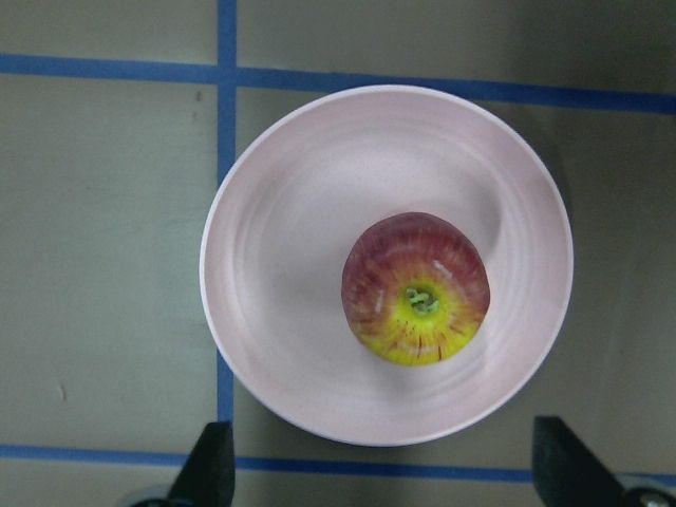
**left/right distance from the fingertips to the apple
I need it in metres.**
0.021 meters right

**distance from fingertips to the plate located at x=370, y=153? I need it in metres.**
0.154 meters

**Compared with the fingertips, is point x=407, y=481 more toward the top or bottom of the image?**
bottom

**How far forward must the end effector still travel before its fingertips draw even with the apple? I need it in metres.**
0.062 meters

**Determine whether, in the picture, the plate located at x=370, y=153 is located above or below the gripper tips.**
above

